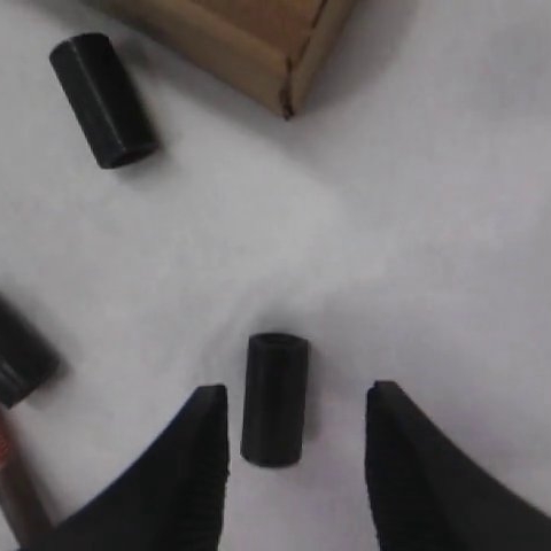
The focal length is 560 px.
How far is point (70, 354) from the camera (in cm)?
17.5
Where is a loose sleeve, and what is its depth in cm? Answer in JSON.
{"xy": [273, 392], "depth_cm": 16.2}
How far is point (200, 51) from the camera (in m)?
0.15
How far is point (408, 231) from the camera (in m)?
0.17
